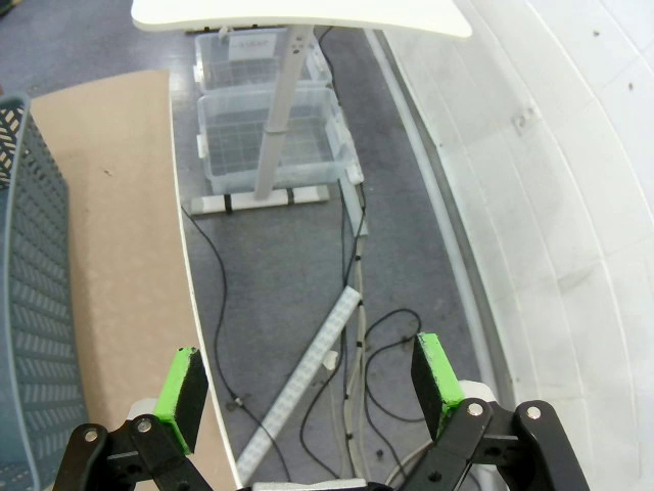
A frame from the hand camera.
Query: Depth of pixel <355, 123> from the viewer (centimetres)?
Result: 154.7 centimetres
Query: Find the distance between pixel <19, 304> and the camera. Measure in centimetres.
Result: 18.2 centimetres
Query: What's the distance between pixel <321, 382> and pixel <515, 14> (centimetres)?
Result: 138.3 centimetres
Query: Pixel <93, 19> and pixel <515, 14>: which is further from the camera?
Result: Pixel <93, 19>
Query: Does pixel <321, 382> lie farther from the camera than pixel <460, 265>? Yes or no?
Result: No
